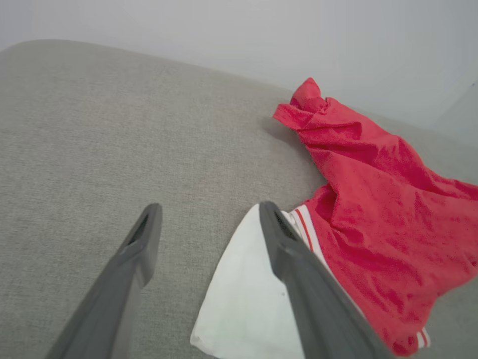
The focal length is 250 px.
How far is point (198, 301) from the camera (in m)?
0.186
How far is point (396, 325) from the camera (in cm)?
19.0
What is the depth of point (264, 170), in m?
0.275
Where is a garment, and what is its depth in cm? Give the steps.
Position in the image: (407, 226)
Edges: (275, 110), (466, 282)
Size in the image = √((466 − 275)² + (282 − 110)²) = 257 px
Physical size ≈ 25.0 cm
Depth = focal length × physical size / size in the image = 250 × 25.0 / 257 = 24.3 cm
